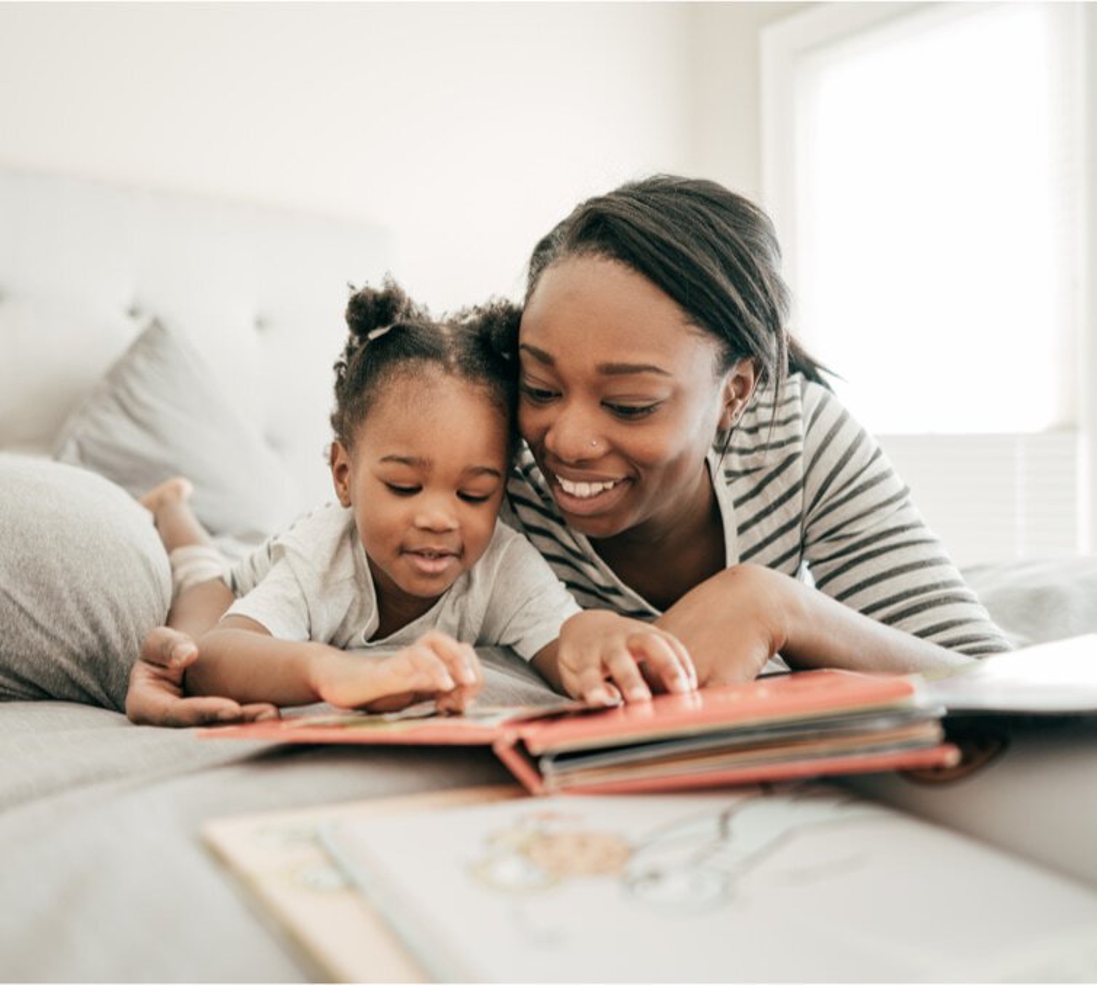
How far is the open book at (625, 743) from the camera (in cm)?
51.4
